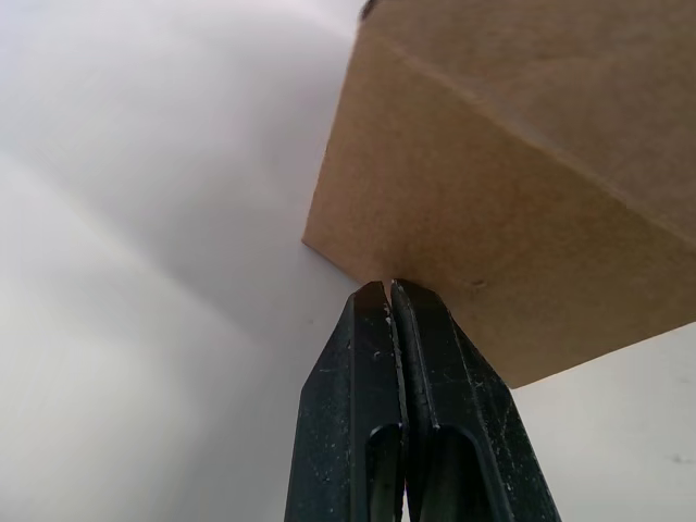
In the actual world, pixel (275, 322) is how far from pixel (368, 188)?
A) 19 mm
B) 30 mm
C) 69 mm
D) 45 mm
D) 45 mm

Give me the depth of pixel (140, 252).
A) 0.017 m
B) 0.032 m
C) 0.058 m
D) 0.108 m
D) 0.108 m

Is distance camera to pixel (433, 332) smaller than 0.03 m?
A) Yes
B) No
B) No

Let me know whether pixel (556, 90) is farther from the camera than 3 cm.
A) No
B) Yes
B) Yes

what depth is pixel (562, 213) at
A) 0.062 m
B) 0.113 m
A) 0.062 m

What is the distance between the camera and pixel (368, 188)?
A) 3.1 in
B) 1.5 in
A) 3.1 in

